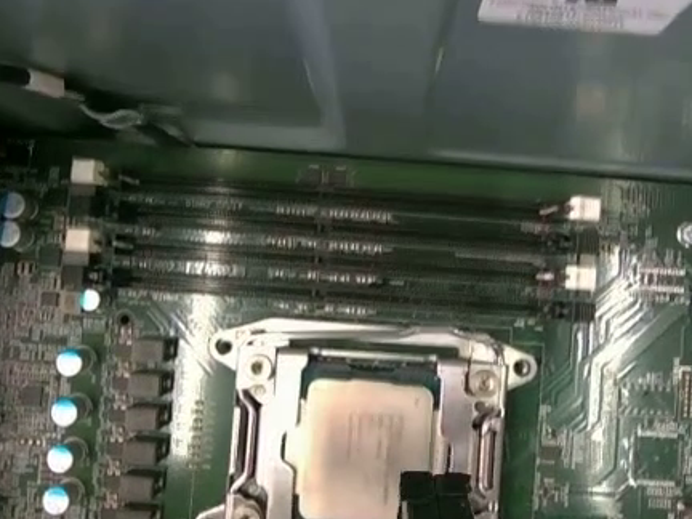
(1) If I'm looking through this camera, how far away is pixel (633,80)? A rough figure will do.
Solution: 12 centimetres
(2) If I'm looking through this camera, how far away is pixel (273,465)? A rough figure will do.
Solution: 19 centimetres
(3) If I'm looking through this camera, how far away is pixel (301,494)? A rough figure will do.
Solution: 19 centimetres
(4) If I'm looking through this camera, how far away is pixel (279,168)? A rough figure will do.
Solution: 20 centimetres
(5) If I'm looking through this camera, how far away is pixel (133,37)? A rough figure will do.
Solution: 13 centimetres
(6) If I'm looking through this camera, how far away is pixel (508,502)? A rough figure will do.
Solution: 20 centimetres
